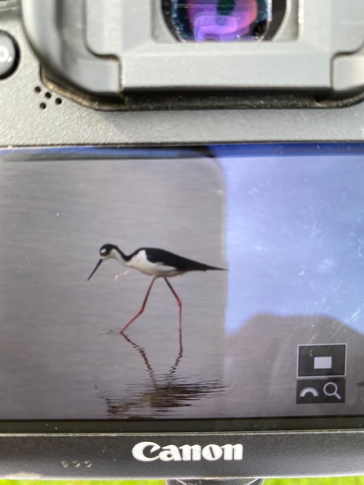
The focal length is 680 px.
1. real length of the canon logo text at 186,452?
about 1.8 centimetres
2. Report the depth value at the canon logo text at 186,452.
about 11.1 centimetres
